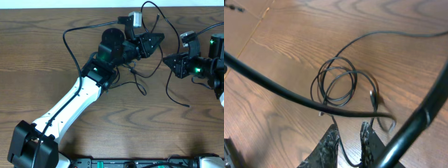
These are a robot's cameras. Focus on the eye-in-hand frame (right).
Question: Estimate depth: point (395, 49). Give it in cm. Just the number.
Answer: 35.6

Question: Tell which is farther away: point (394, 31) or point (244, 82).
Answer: point (244, 82)

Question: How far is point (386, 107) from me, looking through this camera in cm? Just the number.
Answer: 31.9

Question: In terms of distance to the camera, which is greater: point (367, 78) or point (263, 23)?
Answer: point (263, 23)

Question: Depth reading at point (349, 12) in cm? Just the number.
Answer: 49.2

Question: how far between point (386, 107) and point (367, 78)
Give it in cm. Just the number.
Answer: 8.5

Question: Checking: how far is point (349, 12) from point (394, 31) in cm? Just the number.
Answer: 18.8

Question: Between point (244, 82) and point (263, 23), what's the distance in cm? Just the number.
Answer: 35.1

